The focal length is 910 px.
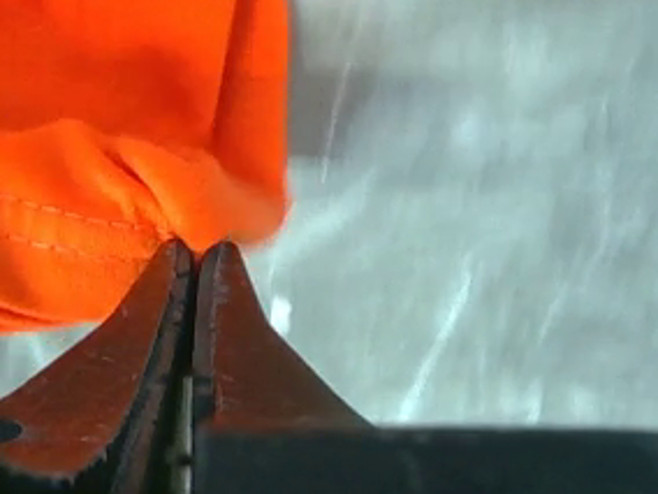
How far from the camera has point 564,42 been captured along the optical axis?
0.229 metres

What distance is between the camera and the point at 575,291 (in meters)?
0.259

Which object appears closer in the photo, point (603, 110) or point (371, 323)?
point (603, 110)

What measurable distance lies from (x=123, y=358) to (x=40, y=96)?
161 mm

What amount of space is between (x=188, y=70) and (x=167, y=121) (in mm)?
15

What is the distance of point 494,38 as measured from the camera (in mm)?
231

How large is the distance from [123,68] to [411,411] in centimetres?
13.4

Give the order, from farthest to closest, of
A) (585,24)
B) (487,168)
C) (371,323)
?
1. (371,323)
2. (487,168)
3. (585,24)

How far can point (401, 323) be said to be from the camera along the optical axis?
273 mm

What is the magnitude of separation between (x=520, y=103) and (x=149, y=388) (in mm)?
172

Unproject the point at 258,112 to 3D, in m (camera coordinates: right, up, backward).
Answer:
(-0.019, 0.035, -0.238)

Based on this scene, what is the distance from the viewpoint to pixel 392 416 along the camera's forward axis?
288 mm

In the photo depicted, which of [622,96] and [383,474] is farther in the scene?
[622,96]

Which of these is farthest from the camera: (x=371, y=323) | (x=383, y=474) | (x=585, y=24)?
(x=371, y=323)

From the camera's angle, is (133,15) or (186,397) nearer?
(186,397)

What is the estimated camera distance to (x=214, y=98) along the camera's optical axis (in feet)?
0.769

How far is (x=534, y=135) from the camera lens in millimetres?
240

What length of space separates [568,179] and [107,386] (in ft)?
0.594

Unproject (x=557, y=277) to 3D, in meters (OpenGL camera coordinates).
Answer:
(0.061, -0.008, -0.257)

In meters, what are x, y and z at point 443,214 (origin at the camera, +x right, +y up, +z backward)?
(0.031, 0.009, -0.255)

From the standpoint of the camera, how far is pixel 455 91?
0.783ft

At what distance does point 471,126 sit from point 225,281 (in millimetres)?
136

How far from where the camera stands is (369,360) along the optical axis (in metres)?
0.280
